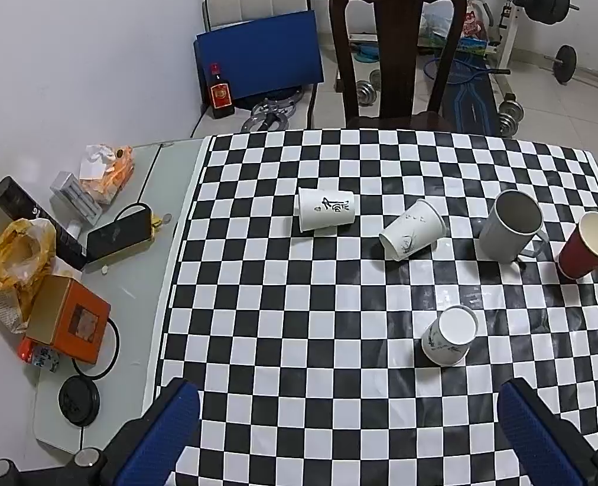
Question: At which pixel can you see a checkered table, and how far away, in cm?
Answer: (x=285, y=405), 47cm

